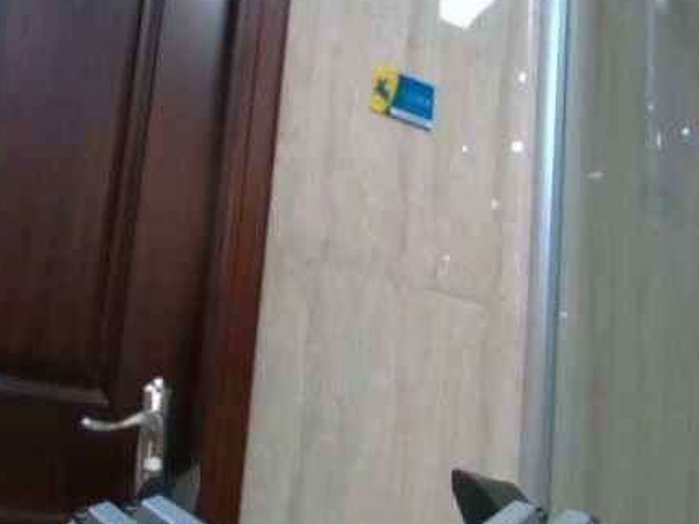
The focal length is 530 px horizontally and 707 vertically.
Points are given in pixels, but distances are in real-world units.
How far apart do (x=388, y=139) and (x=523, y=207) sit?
0.28 metres

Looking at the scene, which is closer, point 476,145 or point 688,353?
point 476,145

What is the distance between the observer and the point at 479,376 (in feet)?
3.00

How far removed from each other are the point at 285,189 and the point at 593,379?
629 mm

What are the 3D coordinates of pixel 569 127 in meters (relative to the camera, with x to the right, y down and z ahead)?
(0.412, -0.187, 1.045)

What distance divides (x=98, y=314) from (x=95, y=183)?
6.11 inches

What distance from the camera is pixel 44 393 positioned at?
0.73m

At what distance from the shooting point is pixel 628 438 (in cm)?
101.6

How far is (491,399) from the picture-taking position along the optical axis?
91.6 cm

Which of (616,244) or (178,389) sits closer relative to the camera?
(178,389)

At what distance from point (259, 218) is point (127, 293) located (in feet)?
0.75

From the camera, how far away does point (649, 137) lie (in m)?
1.16

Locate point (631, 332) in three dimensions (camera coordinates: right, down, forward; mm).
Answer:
(547, 106, 1072)

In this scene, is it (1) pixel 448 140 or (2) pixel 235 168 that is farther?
(1) pixel 448 140

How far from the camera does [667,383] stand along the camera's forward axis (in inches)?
42.92

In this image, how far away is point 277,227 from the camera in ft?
2.66

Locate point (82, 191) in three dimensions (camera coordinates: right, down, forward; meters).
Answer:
(-0.412, -0.083, 0.790)

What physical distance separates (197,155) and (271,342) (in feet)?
0.91

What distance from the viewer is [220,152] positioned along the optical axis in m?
0.84

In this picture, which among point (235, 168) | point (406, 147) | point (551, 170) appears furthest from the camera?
point (551, 170)

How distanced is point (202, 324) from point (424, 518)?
419mm

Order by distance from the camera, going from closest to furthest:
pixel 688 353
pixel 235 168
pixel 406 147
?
pixel 235 168 → pixel 406 147 → pixel 688 353

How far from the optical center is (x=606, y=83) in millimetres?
1125
